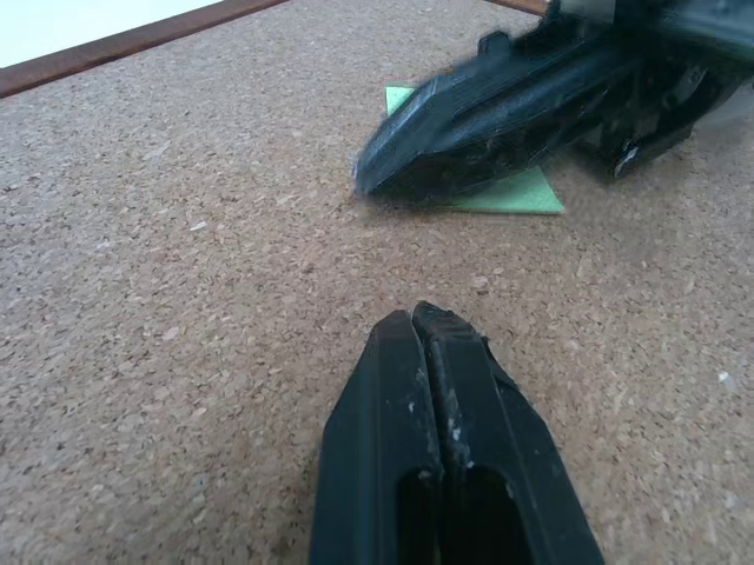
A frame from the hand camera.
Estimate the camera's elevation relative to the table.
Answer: 9.0 cm
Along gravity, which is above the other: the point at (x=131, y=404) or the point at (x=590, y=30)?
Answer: the point at (x=590, y=30)
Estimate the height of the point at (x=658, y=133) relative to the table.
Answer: 2.1 cm
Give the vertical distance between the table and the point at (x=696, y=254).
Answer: 0.0 cm
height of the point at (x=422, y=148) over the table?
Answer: 2.4 cm
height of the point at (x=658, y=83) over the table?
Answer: 3.7 cm
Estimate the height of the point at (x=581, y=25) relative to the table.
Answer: 4.8 cm
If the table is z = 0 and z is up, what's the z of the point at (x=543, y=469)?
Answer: 3.0 cm
